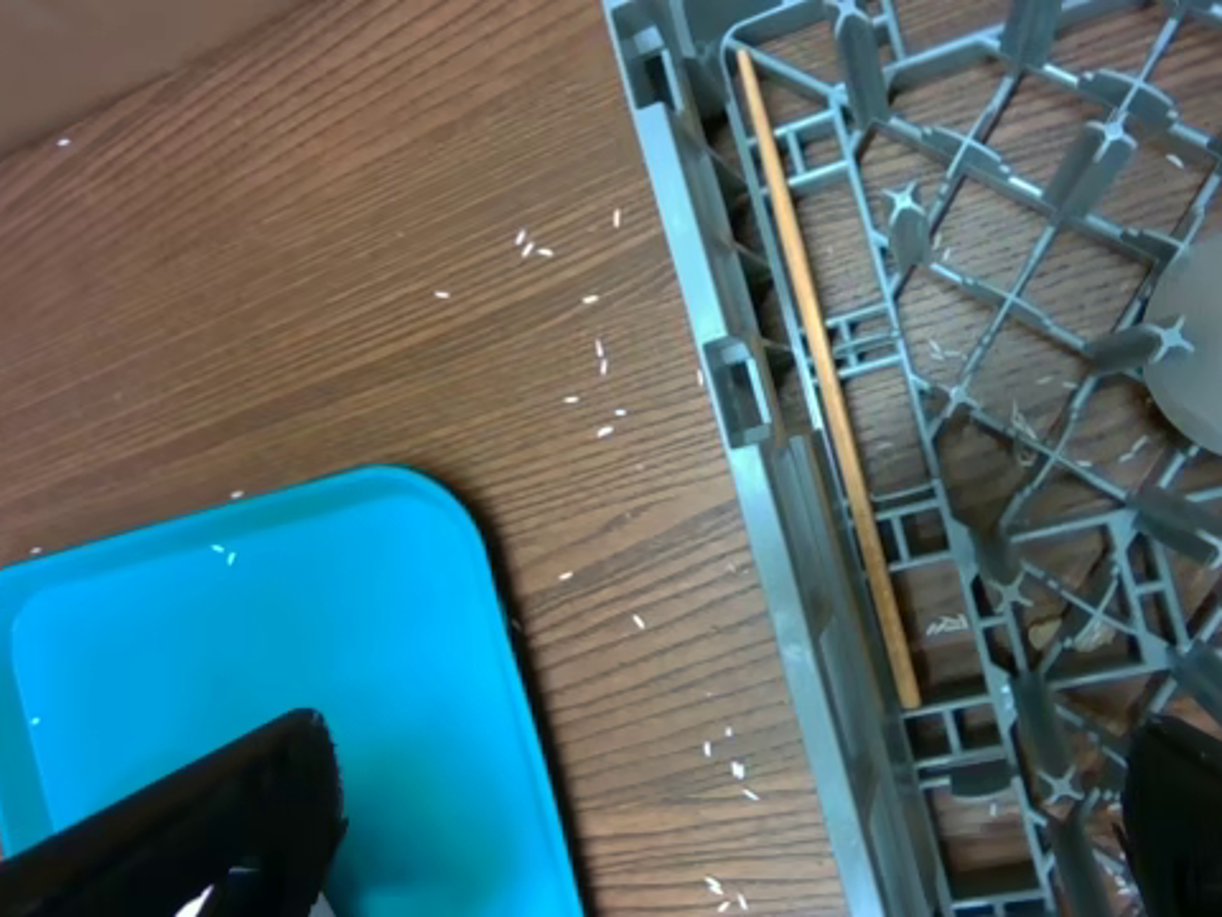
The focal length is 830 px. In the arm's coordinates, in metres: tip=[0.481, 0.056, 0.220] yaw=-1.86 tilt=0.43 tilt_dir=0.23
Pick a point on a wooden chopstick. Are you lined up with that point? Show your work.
Wooden chopstick: pixel (828, 383)
Going straight down, the gripper lands at: (857, 524)
Gap right in the picture ≈ -0.012 m
Gap up in the picture ≈ 0.050 m
Picture right, in the arm's axes = (cos(yaw), sin(yaw)) = (cos(-1.86), sin(-1.86)) = (-0.285, -0.958)
Picture up, in the arm's axes = (-sin(yaw), cos(yaw)) = (0.958, -0.285)
Move = gap right × picture right + gap up × picture up = -0.012 × (-0.285, -0.958) + 0.050 × (0.958, -0.285) = (0.051, -0.003) m
Target = tip + move = (0.481, 0.056) + (0.051, -0.003) = (0.532, 0.053) m
Length of the move = √(0.051² + (-0.003)²) = 0.051 m
Lined up (within 0.02 m)? 0.051 ≥ 0.02, so no
